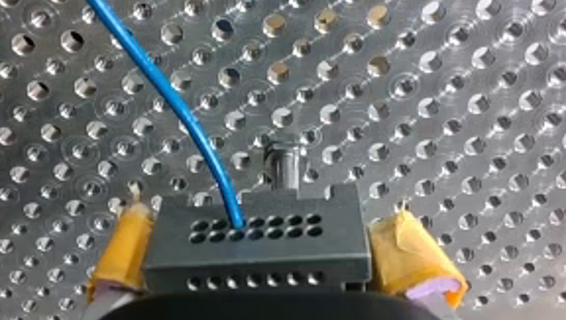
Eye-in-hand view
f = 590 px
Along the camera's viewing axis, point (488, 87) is 24.1 cm out.
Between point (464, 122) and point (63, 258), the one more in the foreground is point (464, 122).
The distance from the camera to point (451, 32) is 22.9 cm.
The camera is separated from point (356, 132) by 25.5 cm.
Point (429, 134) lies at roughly 25.3 cm from the camera.
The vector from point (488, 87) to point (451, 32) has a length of 2.9 cm.
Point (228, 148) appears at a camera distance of 25.7 cm.
